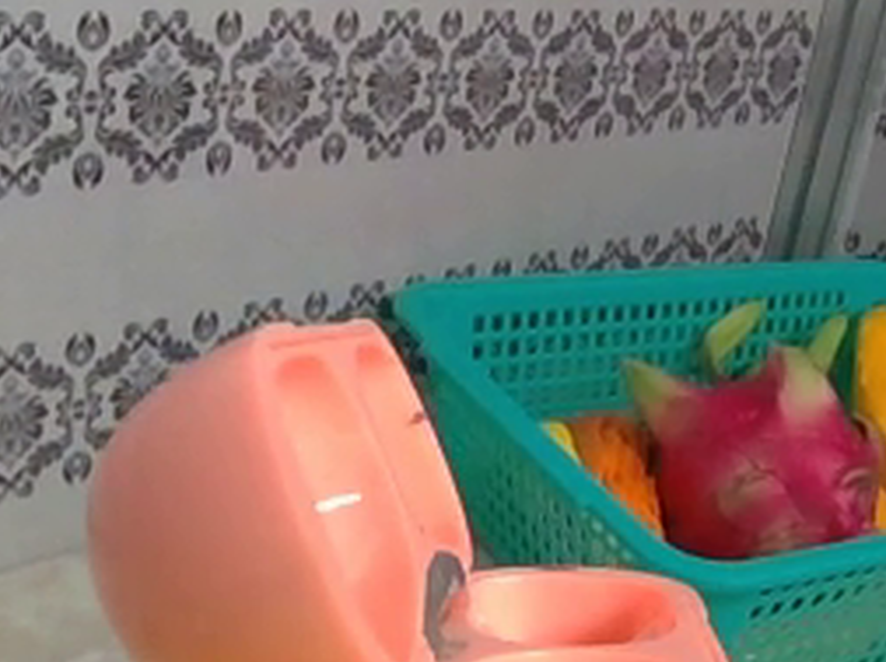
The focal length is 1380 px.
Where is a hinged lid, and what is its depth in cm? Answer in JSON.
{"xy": [278, 530], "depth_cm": 7.5}
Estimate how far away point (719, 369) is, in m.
0.749
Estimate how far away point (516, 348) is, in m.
0.705
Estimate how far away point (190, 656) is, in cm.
7.8
